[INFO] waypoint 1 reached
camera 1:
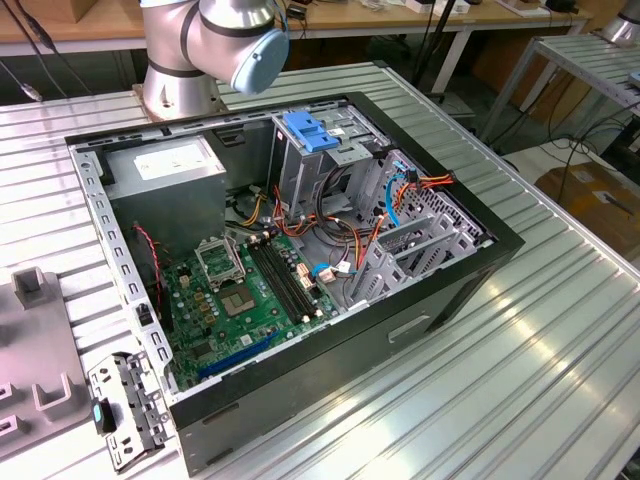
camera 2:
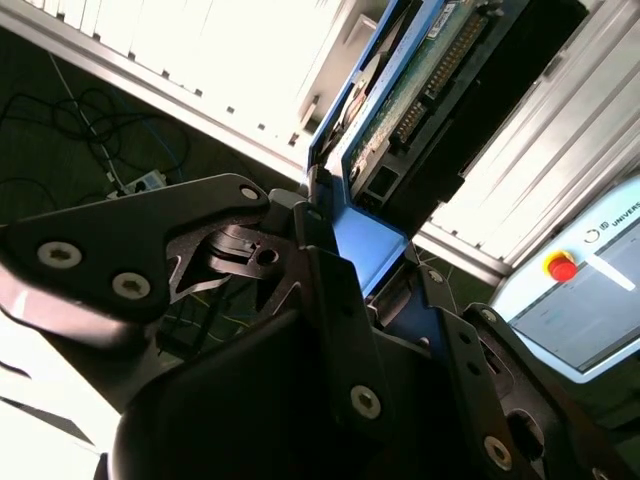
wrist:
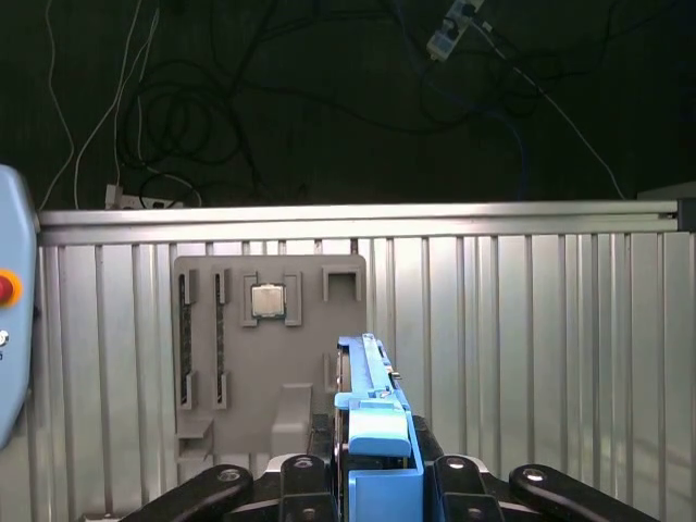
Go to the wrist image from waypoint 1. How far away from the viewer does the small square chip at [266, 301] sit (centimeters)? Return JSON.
{"value_cm": 45.3}
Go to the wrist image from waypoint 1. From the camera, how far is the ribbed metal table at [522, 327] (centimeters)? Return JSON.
{"value_cm": 48.9}
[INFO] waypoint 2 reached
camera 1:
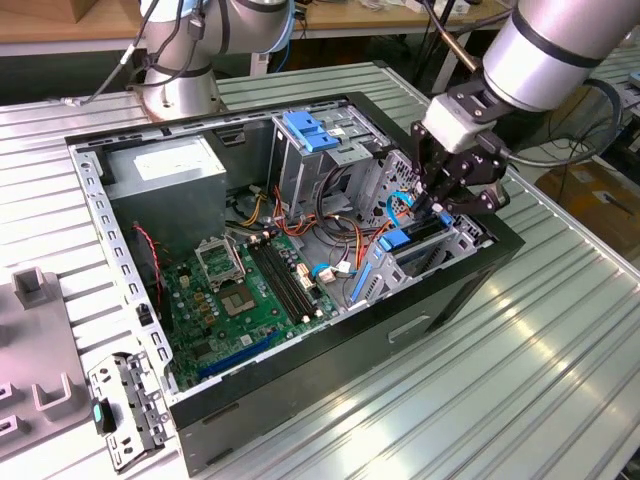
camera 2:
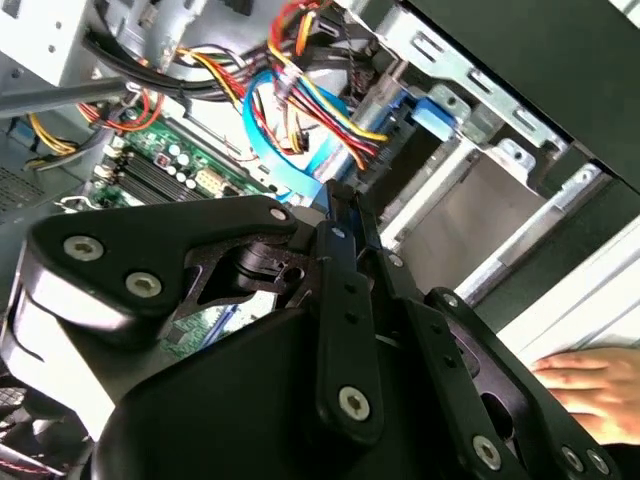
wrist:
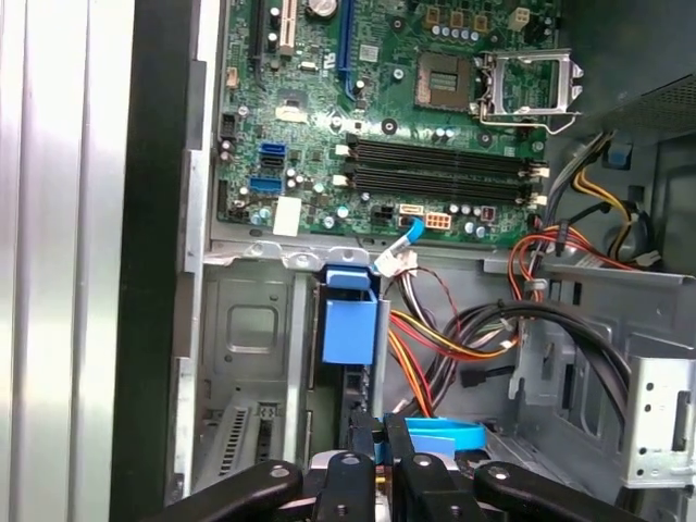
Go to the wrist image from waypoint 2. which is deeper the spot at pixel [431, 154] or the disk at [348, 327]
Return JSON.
{"value": "spot at pixel [431, 154]"}
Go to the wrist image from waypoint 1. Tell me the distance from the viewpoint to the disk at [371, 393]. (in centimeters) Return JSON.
{"value_cm": 15.5}
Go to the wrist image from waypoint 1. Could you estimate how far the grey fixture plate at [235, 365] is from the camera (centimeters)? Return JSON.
{"value_cm": 46.3}
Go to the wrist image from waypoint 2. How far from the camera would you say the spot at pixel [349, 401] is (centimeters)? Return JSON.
{"value_cm": 18.3}
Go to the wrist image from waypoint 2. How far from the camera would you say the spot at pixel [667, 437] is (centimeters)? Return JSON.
{"value_cm": 19.5}
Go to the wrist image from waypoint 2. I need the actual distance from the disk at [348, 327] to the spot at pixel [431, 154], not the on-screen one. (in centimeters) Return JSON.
{"value_cm": 18.6}
